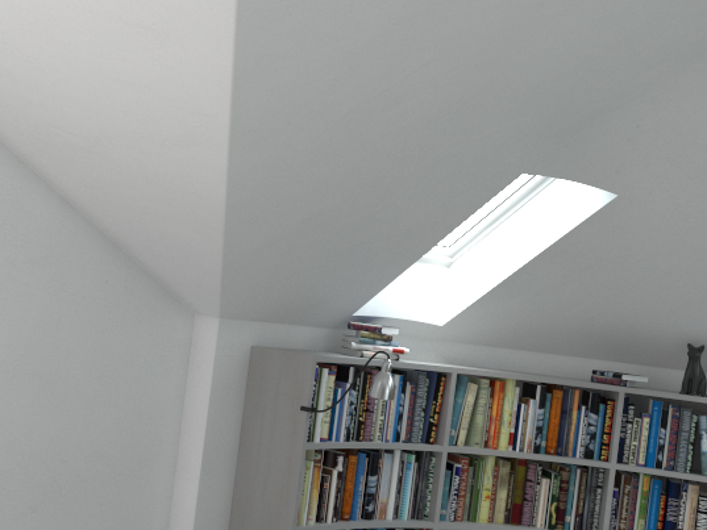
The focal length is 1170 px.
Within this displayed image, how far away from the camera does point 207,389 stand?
510 centimetres

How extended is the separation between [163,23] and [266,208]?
1207 millimetres

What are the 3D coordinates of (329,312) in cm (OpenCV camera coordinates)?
(-12, 23, 559)

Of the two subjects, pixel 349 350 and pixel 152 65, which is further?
pixel 349 350

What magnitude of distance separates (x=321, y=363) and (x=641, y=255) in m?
1.58

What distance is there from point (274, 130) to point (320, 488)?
2.32m

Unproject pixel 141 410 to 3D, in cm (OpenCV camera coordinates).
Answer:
(-90, 62, 489)

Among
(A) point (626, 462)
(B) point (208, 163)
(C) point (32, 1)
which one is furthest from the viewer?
(A) point (626, 462)

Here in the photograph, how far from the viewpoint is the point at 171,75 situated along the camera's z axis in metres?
3.27

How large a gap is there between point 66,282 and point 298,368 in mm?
1219

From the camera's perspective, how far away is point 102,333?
4.63m

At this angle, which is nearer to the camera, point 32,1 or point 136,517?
point 32,1

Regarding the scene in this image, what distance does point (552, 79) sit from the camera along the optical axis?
13.4 feet

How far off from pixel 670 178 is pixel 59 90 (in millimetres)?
2739

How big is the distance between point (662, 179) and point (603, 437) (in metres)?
1.60

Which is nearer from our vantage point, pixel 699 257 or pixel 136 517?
pixel 136 517

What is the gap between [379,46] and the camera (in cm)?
335

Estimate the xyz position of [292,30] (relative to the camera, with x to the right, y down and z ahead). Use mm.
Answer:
(-160, -617, 3076)

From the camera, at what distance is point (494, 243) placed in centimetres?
579

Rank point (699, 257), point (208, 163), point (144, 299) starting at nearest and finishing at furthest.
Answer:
point (208, 163) → point (144, 299) → point (699, 257)

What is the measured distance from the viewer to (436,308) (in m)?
6.01

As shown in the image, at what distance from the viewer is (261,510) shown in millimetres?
5227

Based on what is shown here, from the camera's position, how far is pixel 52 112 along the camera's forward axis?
373 centimetres
